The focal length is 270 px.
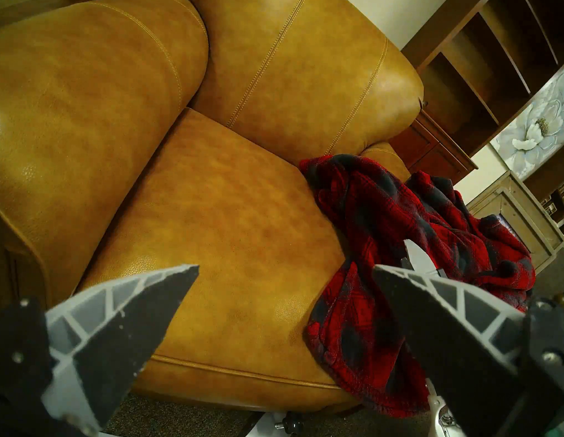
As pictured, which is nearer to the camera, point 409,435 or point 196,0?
point 196,0

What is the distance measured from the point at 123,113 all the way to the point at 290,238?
33.2cm

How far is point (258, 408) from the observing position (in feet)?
1.30

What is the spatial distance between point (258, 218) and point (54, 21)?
0.41 metres

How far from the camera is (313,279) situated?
470mm

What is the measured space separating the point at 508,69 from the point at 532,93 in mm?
261

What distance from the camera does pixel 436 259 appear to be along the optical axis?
0.49 meters

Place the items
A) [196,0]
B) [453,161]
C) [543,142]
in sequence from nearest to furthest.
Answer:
[196,0] → [453,161] → [543,142]

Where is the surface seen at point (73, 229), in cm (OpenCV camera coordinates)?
(-18.9, 1.2, 22.5)

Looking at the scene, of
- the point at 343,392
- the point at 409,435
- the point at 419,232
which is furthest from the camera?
the point at 409,435

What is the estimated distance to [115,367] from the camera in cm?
6.8

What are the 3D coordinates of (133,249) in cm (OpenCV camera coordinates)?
(-18.6, 4.1, 32.9)

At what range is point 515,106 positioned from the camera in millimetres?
1612

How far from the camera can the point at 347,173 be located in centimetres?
57.4

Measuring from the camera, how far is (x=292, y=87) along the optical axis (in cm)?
66.6

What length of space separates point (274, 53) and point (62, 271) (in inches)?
25.03

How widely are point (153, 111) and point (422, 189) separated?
628 millimetres

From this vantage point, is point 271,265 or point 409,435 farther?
point 409,435

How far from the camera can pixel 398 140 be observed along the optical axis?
5.353 feet

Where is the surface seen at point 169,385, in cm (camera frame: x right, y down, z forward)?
(-13.5, 20.3, 30.8)

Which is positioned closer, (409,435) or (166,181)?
(166,181)

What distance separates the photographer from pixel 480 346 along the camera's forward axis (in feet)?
0.19

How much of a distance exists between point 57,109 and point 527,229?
1.15 metres
